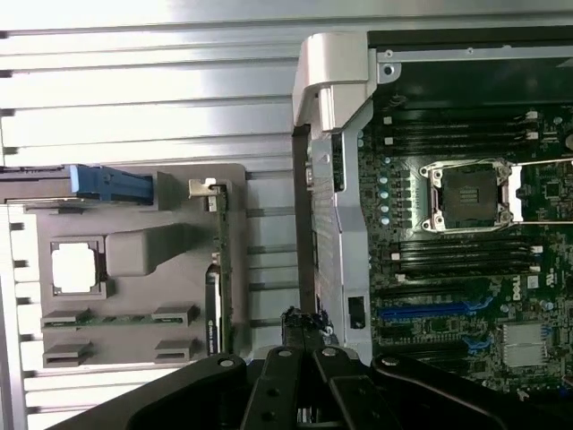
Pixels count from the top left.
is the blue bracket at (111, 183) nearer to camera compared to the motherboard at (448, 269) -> Yes.
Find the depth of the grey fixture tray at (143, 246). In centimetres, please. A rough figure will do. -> About 23 cm.
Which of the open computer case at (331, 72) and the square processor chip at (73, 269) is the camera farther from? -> The square processor chip.
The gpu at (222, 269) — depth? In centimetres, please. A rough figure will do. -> About 30 cm.
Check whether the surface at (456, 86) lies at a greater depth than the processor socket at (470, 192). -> No.
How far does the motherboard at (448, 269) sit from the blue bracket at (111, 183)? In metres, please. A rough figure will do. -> About 0.32 m.
